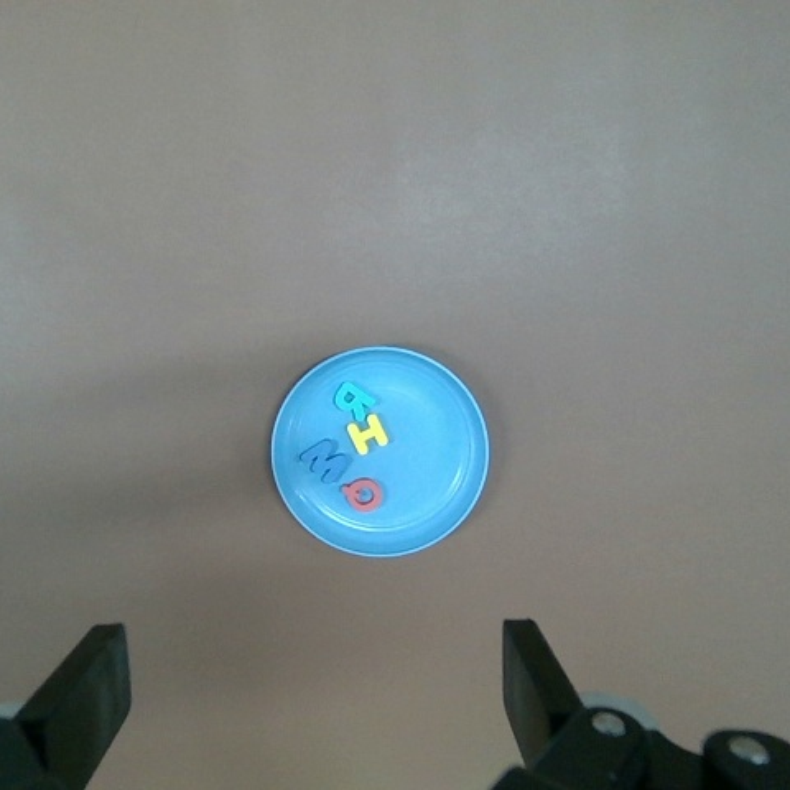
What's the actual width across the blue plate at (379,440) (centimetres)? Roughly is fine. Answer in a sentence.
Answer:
The blue plate at (379,440) measures 20 cm across.
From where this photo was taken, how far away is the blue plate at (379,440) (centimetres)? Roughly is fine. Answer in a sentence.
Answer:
The camera sees the blue plate at (379,440) at a depth of 59 cm.
